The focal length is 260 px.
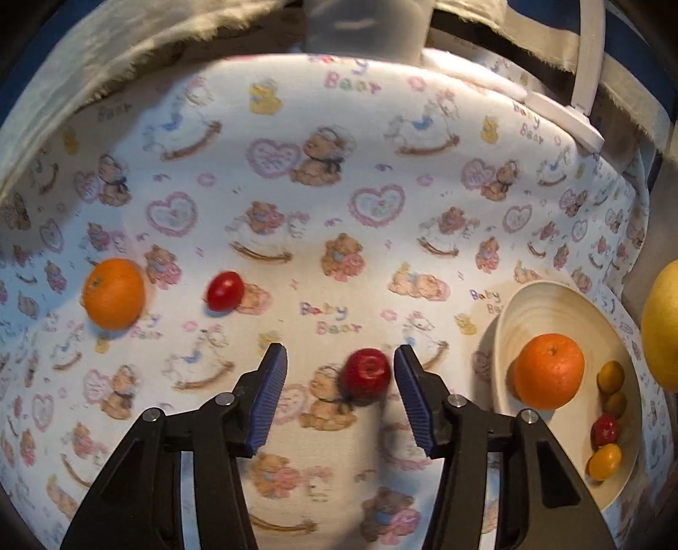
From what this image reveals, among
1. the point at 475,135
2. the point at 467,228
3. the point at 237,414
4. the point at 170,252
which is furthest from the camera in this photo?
the point at 467,228

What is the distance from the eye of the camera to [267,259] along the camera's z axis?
17.2 centimetres

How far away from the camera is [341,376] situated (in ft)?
0.46

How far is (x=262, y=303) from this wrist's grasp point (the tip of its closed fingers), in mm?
66

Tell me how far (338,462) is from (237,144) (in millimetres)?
169

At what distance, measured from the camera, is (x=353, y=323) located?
0.537 ft

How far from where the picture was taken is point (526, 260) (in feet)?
0.71

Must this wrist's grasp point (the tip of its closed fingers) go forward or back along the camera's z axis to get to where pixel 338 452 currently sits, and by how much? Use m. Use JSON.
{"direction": "back", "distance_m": 0.021}

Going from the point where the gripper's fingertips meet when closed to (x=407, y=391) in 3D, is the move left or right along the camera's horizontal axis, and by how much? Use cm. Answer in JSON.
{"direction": "right", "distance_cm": 2.7}

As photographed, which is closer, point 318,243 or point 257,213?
point 257,213

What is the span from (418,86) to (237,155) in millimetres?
104

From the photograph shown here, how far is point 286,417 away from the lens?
0.12m

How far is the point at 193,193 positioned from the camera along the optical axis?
0.425ft

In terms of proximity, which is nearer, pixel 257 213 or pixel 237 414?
pixel 237 414

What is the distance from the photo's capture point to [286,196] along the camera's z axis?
146 millimetres

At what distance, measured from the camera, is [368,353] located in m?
0.13

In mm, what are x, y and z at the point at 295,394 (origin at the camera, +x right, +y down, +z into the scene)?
(-22, 60, 129)

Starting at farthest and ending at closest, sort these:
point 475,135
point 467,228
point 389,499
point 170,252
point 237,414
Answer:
point 467,228 → point 170,252 → point 475,135 → point 389,499 → point 237,414

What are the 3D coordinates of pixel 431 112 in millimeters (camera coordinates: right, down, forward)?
(51, -94, 114)

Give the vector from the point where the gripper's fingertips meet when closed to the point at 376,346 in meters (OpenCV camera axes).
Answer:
(0.024, 0.004, 0.024)

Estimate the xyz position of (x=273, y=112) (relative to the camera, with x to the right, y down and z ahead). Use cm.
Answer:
(-3.2, -8.4, 10.5)

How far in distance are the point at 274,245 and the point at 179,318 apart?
0.272ft

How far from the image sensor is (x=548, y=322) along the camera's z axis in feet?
0.55

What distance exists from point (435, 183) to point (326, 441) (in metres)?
0.17

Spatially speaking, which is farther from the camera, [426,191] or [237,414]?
[426,191]

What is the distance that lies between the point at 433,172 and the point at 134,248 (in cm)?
21.0

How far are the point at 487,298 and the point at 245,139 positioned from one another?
0.20 meters
